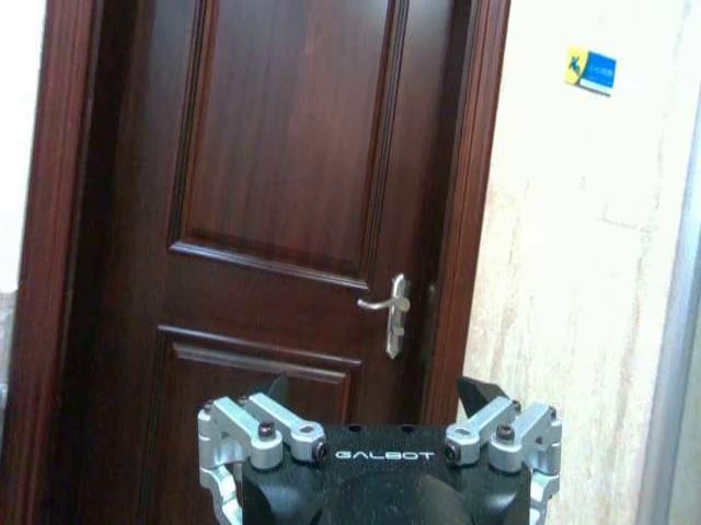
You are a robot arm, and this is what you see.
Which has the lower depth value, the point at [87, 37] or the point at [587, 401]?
Measured from the camera, the closer of the point at [87, 37] and the point at [587, 401] is the point at [87, 37].
